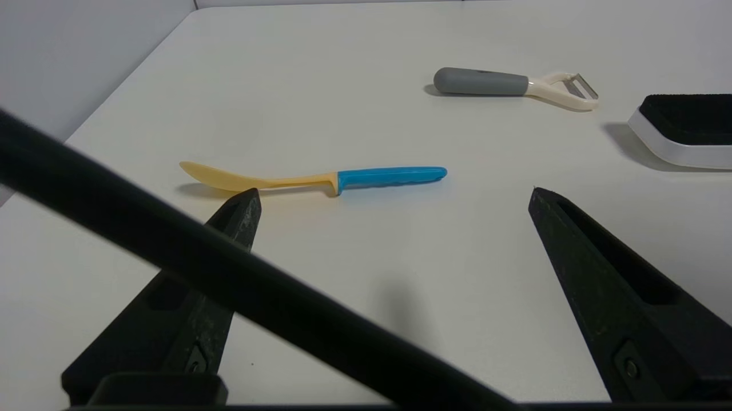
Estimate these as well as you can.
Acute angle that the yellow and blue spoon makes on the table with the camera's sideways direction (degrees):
3°
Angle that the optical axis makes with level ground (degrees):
45°
